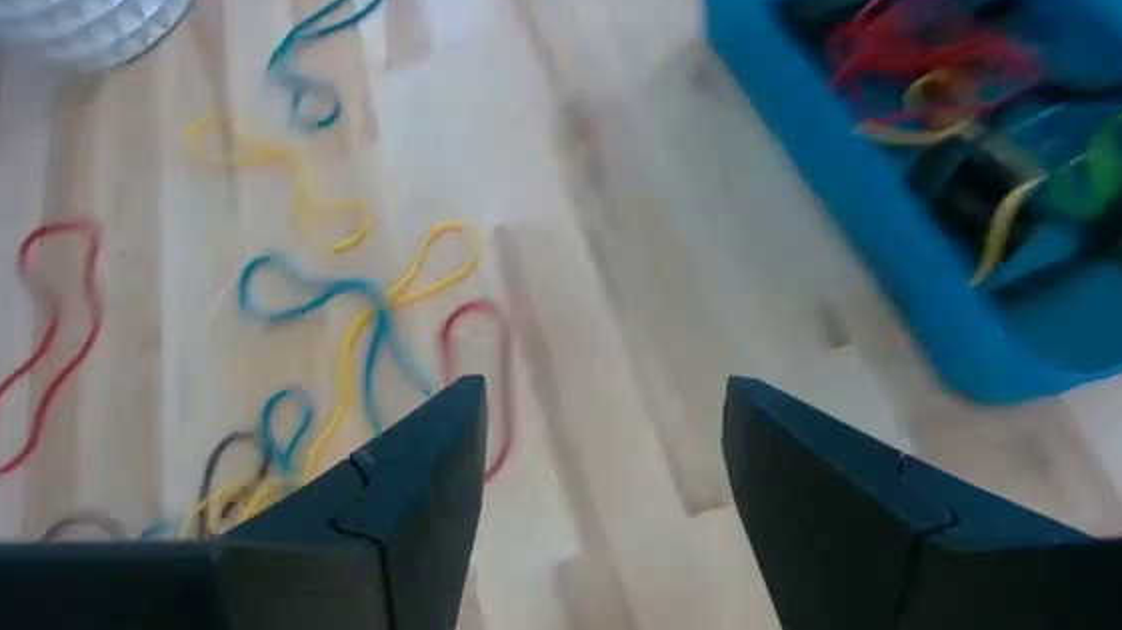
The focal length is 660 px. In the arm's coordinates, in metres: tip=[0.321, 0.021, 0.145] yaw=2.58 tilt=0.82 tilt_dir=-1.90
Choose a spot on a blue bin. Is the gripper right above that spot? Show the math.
Blue bin: pixel (1115, 1)
Spot straight below the gripper: (683, 518)
Gap right in the picture ≈ 0.216 m
Gap up in the picture ≈ 0.224 m
Picture right, in the arm's axes = (cos(yaw), sin(yaw)) = (cos(2.58), sin(2.58)) = (-0.846, 0.533)
Picture up, in the arm's axes = (-sin(yaw), cos(yaw)) = (-0.533, -0.846)
Move = gap right × picture right + gap up × picture up = 0.216 × (-0.846, 0.533) + 0.224 × (-0.533, -0.846) = (-0.302, -0.074) m
Goal = tip + move = (0.321, 0.021) + (-0.302, -0.074) = (0.019, -0.053) m
Length of the move = √((-0.302)² + (-0.074)²) = 0.311 m
Lined up (within 0.02 m)? 0.311 ≥ 0.02, so no
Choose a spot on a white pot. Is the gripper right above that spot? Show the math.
White pot: pixel (81, 1)
Spot straight below the gripper: (683, 518)
Gap right in the picture ≈ -0.328 m
Gap up in the picture ≈ 0.294 m
Picture right, in the arm's axes = (cos(yaw), sin(yaw)) = (cos(2.58), sin(2.58)) = (-0.846, 0.533)
Picture up, in the arm's axes = (-sin(yaw), cos(yaw)) = (-0.533, -0.846)
Move = gap right × picture right + gap up × picture up = -0.328 × (-0.846, 0.533) + 0.294 × (-0.533, -0.846) = (0.121, -0.424) m
Goal = tip + move = (0.321, 0.021) + (0.121, -0.424) = (0.442, -0.403) m
Length of the move = √(0.121² + (-0.424)²) = 0.441 m
Lined up (within 0.02 m)? 0.441 ≥ 0.02, so no
